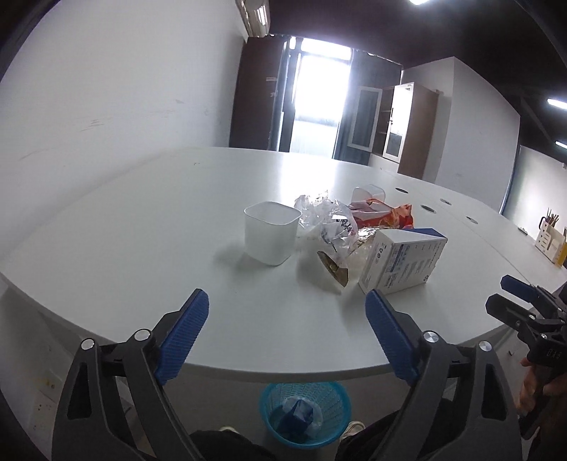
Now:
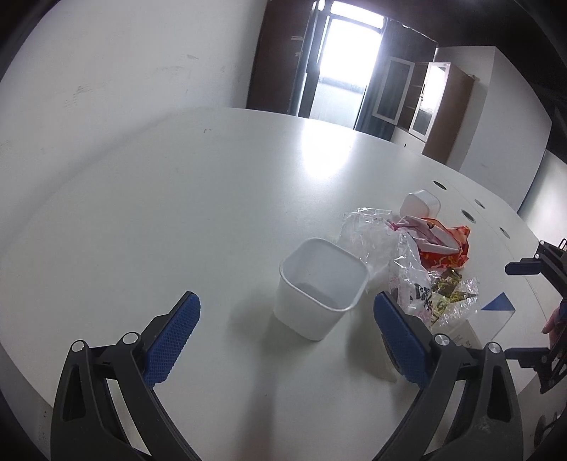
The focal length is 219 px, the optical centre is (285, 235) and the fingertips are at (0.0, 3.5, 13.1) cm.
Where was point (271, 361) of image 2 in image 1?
[241, 276]
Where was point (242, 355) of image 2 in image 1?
[221, 273]
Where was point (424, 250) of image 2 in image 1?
[363, 218]
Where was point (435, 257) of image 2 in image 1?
[375, 223]
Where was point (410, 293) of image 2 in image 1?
[336, 229]
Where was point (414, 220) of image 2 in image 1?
[357, 203]
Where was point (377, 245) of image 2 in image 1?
[320, 214]
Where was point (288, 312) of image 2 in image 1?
[253, 245]
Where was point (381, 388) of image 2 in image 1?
[327, 296]
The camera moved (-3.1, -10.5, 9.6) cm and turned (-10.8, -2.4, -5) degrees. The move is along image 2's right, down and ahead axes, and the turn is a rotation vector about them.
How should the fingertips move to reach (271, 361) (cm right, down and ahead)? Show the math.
Same point in image 1: (241, 276)
Lens distortion: too large to triangulate
Depth ≈ 15.2 cm
Right of the camera ≈ -1.1 cm
Down from the camera ≈ 10.0 cm
Offset = (right, down, depth) − fingertips = (-1.1, 10.0, 15.2) − (0.0, 3.5, 13.1) = (-1.1, 6.5, 2.1) cm
Is that point where the fingertips would close? no
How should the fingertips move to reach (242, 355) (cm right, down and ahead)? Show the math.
Same point in image 1: (221, 273)
Lens distortion: too large to triangulate
Depth ≈ 15.2 cm
Right of the camera ≈ -3.4 cm
Down from the camera ≈ 9.6 cm
Offset = (right, down, depth) − fingertips = (-3.4, 9.6, 15.2) − (0.0, 3.5, 13.1) = (-3.4, 6.1, 2.1) cm
Is that point where the fingertips would close? no
